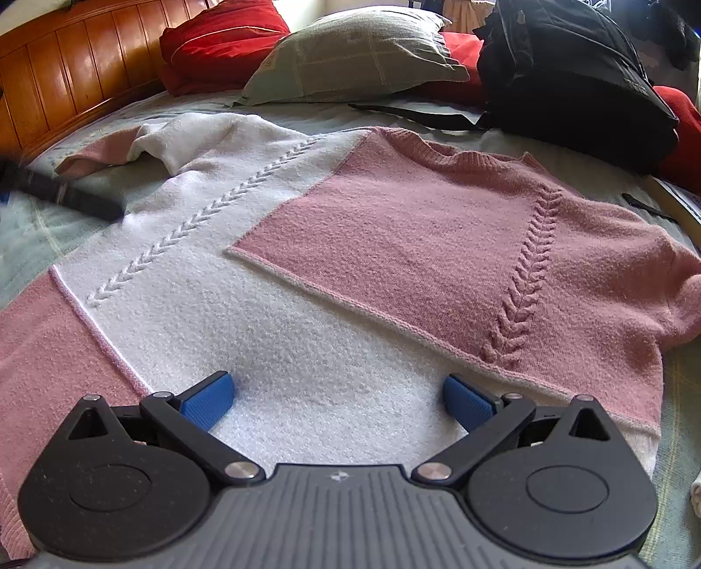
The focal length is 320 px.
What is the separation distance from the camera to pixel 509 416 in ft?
0.235

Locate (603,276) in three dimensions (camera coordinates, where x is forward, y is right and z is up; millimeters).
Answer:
(159, 172, 14)

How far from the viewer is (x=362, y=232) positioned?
0.208 meters

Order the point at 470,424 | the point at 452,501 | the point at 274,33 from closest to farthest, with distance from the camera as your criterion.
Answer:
1. the point at 452,501
2. the point at 470,424
3. the point at 274,33

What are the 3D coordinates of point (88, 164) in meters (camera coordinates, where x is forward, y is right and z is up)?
(0.357, -0.384, 0.206)

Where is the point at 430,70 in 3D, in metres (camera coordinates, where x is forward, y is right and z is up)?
(0.429, 0.153, 0.380)

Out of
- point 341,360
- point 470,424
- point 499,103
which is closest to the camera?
point 470,424

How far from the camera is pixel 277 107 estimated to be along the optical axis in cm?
51.7

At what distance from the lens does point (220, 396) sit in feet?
0.393

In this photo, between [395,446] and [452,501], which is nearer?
[452,501]

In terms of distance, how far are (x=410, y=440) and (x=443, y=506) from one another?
0.254 feet

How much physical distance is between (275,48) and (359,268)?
0.661 m

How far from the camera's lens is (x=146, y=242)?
0.219m

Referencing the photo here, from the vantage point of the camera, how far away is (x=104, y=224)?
256 millimetres

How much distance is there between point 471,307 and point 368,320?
2.16 inches

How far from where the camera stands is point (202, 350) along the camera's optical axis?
150 millimetres

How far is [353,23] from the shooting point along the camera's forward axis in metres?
0.489

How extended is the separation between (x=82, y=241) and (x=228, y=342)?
0.228m

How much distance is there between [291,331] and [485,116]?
49.0cm

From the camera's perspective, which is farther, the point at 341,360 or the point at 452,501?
the point at 341,360

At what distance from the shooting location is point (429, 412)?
0.411ft

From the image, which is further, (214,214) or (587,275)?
(214,214)

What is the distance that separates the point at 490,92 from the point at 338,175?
34.1cm
